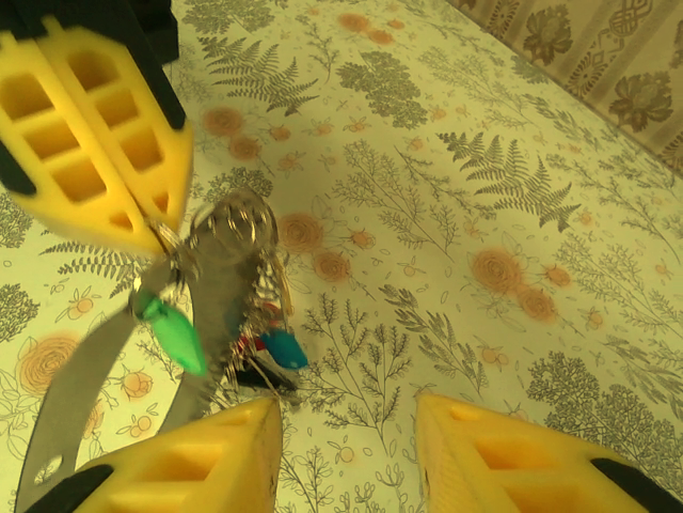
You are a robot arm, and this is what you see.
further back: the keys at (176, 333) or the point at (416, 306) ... the point at (416, 306)
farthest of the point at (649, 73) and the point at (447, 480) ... the point at (649, 73)
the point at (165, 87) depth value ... 4.8 inches
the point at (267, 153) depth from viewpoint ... 15.4 inches
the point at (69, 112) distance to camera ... 4.3 inches
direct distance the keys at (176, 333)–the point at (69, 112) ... 3.0 inches
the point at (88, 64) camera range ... 4.4 inches
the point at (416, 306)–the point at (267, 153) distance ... 7.8 inches
